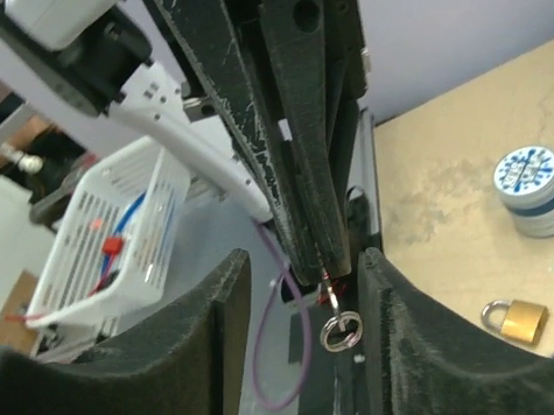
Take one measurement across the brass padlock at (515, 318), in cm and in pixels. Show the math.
Physical size ≈ 6.0 cm
Opposite edges: (483, 309), (542, 327)
Size in pixels = √((542 - 483)² + (327 - 309)²) = 62 px
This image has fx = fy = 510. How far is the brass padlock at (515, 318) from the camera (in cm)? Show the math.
Depth = focal length × physical size / size in pixels = 510 × 6.0 / 62 = 49.4 cm
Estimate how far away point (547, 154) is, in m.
0.476
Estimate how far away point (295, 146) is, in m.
0.158
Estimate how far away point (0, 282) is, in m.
2.658
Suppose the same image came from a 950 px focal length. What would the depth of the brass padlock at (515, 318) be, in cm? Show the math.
Depth = focal length × physical size / size in pixels = 950 × 6.0 / 62 = 91.9 cm
